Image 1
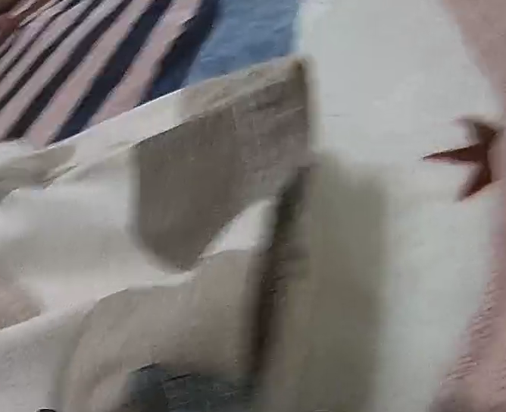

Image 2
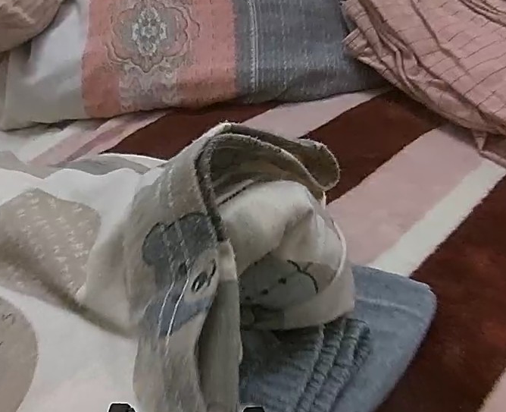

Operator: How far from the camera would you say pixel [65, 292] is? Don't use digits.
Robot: seventeen centimetres
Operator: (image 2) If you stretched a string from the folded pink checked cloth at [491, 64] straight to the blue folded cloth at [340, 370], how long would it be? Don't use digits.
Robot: thirty-one centimetres
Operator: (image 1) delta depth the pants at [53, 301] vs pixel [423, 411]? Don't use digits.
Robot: four centimetres
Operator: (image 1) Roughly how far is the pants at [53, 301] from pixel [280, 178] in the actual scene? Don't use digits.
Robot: eight centimetres
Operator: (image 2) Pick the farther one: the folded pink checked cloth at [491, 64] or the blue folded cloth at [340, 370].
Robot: the folded pink checked cloth
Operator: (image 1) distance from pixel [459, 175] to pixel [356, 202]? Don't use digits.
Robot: four centimetres
